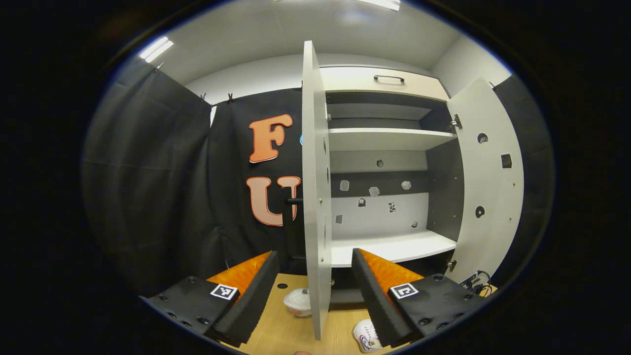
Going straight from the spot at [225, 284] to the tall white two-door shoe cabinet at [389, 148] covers 69 centimeters.
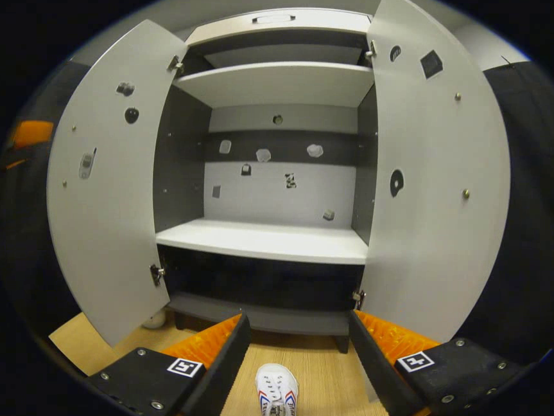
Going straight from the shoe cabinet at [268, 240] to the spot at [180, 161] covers 36 centimeters.
